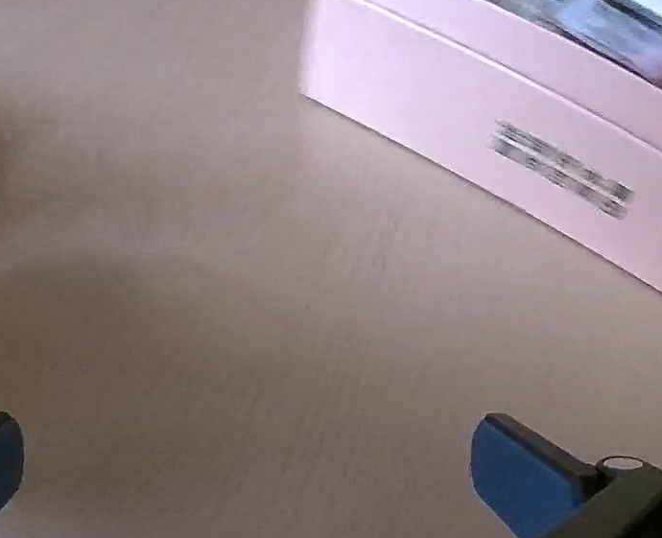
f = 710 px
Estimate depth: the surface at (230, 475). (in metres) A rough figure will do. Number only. 0.17
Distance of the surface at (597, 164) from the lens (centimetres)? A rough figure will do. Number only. 21
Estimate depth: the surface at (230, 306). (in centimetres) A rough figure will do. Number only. 20
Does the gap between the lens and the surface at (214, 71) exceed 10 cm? Yes.
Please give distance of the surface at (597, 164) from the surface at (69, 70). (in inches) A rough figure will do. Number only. 8
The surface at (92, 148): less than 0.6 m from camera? Yes.
